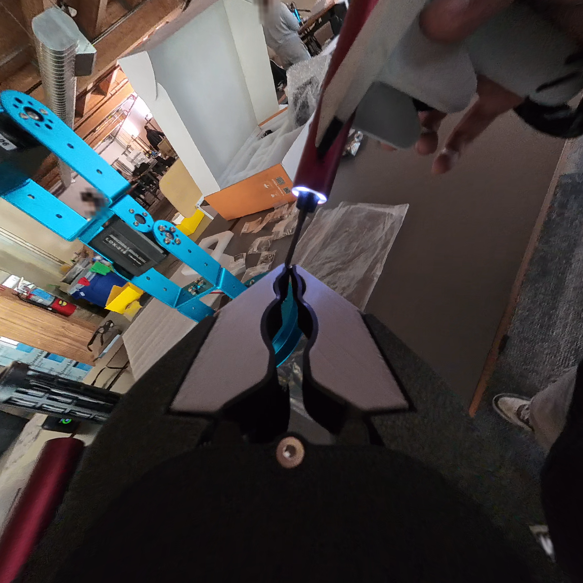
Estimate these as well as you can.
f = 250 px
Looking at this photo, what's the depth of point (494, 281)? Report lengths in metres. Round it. about 0.23 metres
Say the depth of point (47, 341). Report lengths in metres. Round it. about 2.08 metres
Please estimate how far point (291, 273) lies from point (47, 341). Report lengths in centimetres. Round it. about 283 centimetres
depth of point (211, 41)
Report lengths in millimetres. about 550 millimetres
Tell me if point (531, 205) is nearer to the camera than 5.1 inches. nope
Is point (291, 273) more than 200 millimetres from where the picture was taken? nope
